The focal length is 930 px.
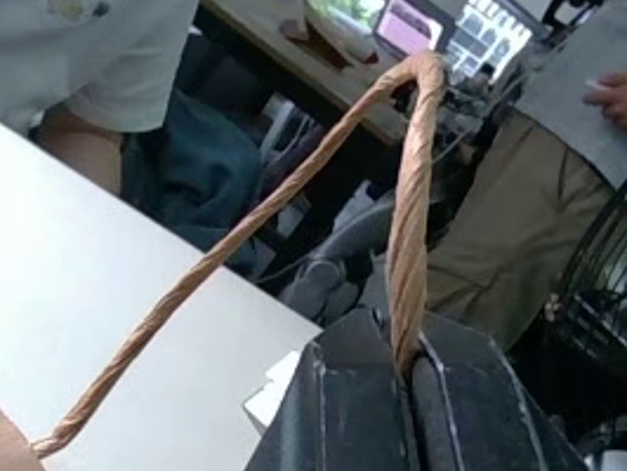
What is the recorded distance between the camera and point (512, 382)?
0.077 m

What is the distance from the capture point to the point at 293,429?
72mm

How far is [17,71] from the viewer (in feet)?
2.836

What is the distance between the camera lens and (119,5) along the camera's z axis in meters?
0.872

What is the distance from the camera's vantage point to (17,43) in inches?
33.29

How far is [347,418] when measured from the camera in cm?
7.2

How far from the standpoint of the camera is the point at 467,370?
78 millimetres
